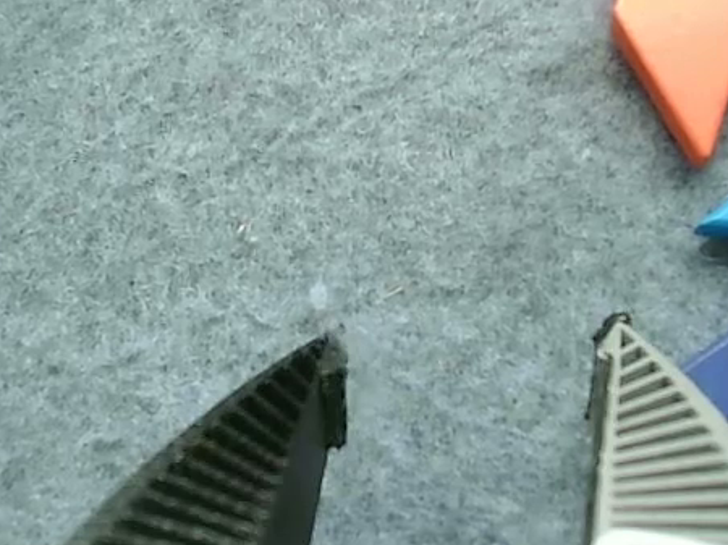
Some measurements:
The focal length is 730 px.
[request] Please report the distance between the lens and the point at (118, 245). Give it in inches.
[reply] 6.9in
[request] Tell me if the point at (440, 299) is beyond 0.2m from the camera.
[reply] No
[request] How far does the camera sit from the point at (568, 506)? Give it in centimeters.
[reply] 13.7cm
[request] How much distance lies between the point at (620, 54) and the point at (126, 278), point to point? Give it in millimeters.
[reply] 121mm
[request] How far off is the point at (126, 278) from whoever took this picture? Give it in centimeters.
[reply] 17.4cm
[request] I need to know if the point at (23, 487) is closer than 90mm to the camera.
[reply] No
